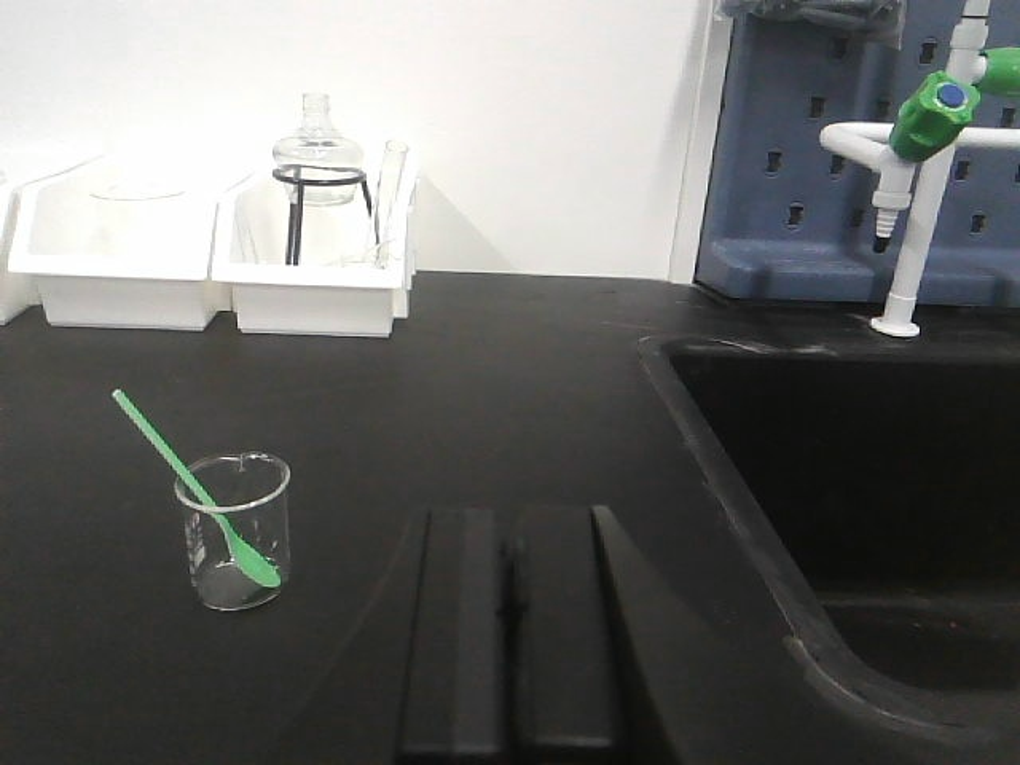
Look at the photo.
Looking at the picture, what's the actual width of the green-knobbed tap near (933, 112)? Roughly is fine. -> 0.04 m
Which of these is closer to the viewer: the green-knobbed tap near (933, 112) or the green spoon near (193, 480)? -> the green spoon
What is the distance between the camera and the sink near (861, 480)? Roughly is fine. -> 0.76 m
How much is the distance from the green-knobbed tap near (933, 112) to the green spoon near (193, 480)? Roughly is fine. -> 0.48 m
